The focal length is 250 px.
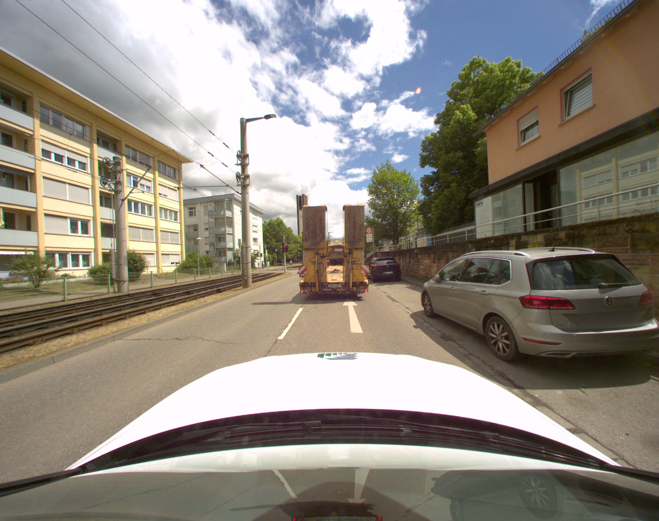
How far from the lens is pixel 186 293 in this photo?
13230mm

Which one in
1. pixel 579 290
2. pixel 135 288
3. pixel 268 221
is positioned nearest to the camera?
pixel 579 290

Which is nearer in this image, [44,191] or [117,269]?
[117,269]

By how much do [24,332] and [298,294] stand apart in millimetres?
7815

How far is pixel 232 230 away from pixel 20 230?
30.1 meters

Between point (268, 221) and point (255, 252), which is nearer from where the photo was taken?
point (255, 252)

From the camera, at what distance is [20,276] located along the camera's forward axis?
47.8 feet

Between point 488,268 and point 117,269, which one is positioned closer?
point 488,268

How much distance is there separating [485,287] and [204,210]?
52.6 metres

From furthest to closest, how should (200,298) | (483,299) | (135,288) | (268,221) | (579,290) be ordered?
(268,221)
(135,288)
(200,298)
(483,299)
(579,290)

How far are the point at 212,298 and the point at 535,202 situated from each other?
1417cm

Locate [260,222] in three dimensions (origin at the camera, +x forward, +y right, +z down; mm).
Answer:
(55231, -16497, -8095)

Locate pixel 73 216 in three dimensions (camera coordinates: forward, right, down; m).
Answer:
(19.37, -20.51, -3.32)

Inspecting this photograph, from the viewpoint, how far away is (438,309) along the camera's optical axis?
221 inches

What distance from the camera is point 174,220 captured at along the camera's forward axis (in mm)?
30801

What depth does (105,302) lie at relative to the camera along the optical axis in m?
11.7

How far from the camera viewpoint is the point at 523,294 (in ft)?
10.6

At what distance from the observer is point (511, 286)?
3.41 meters

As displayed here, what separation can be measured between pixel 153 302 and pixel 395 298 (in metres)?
10.3

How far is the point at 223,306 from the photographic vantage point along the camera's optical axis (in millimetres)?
8297

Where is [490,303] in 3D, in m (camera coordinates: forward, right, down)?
(3.75, 2.38, 0.67)

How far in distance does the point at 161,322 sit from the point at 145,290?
12.1m

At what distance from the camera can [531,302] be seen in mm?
3195
